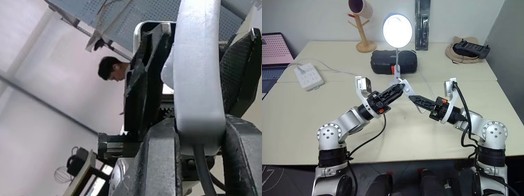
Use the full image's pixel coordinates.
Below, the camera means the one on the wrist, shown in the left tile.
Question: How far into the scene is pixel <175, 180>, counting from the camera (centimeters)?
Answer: about 6.6 cm

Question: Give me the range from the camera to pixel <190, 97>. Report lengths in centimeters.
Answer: about 8.9 cm

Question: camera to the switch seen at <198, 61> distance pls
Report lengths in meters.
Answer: about 0.093 m

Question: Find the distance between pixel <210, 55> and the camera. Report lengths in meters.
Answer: about 0.093 m

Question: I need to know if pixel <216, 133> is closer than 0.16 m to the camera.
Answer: yes

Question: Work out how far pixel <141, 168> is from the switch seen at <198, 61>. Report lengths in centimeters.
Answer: about 4.0 cm

